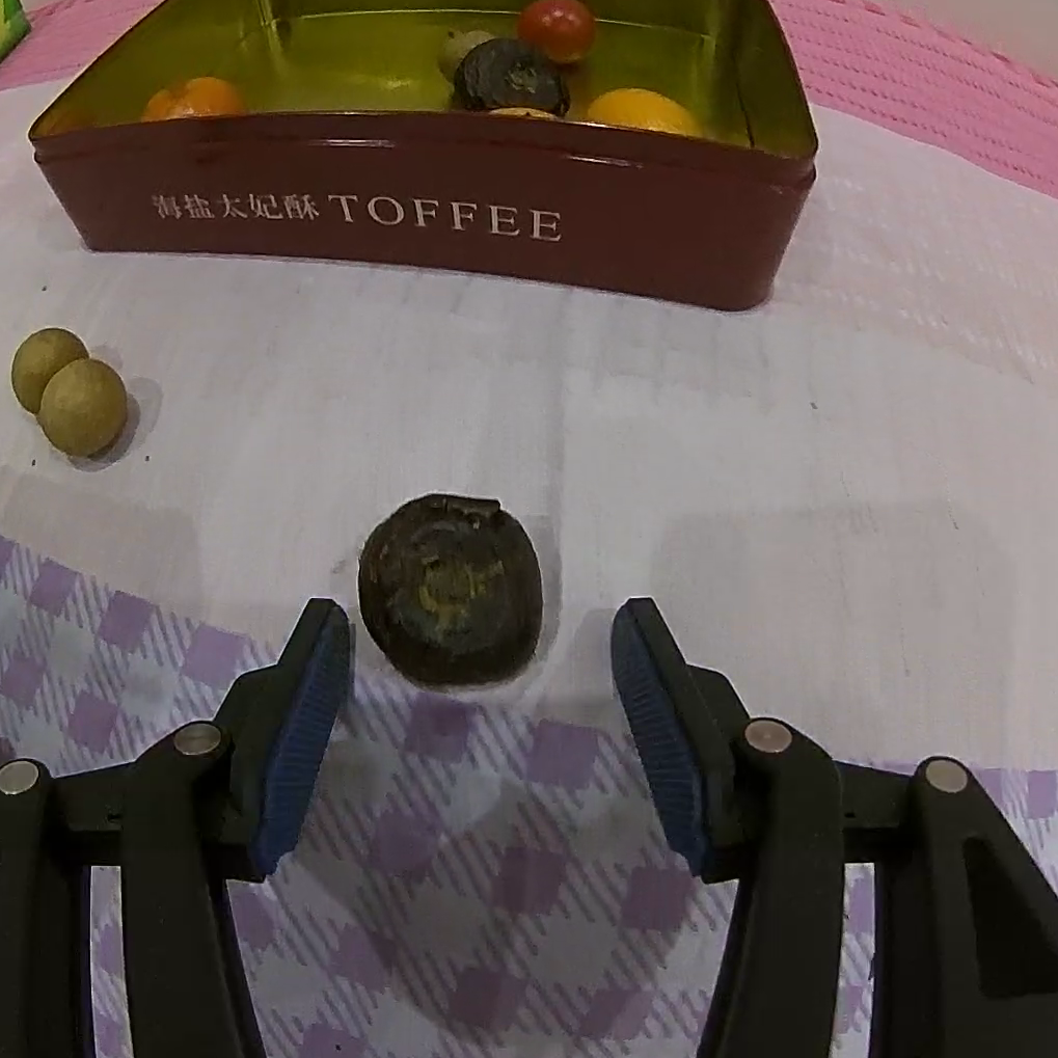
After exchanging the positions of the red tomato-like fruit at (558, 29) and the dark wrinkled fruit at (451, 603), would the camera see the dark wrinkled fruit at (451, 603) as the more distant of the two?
yes

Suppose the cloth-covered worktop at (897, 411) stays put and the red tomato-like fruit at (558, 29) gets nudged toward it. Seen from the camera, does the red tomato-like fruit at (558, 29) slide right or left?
right

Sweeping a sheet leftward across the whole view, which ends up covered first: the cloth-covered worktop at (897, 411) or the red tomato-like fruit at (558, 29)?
the cloth-covered worktop

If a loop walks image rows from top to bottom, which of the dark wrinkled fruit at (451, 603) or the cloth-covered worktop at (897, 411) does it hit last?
the dark wrinkled fruit

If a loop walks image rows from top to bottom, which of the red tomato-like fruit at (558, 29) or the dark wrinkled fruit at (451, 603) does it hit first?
the red tomato-like fruit

